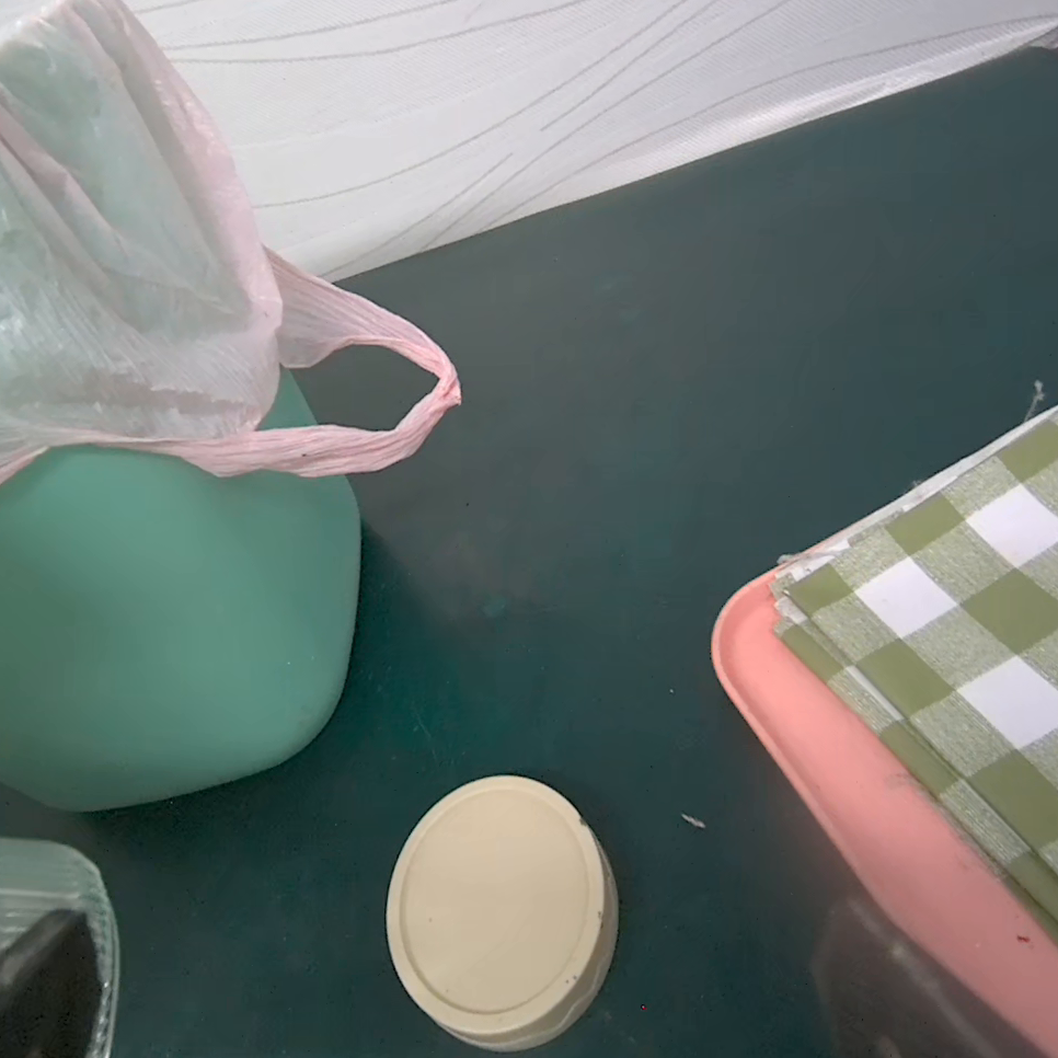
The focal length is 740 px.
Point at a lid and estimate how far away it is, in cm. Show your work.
Position in the image: (503, 887)
Edges: (398, 859), (607, 964)
Apparent size = √((607 − 398)² + (964 − 859)²) = 234 px
True size ≈ 8.2 cm
Distance from the camera = focal length × true size ÷ apparent size = 740 × 8.2 ÷ 234 = 25.9 cm
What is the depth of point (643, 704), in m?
0.301
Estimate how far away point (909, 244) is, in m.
0.419
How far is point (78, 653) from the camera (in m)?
0.273
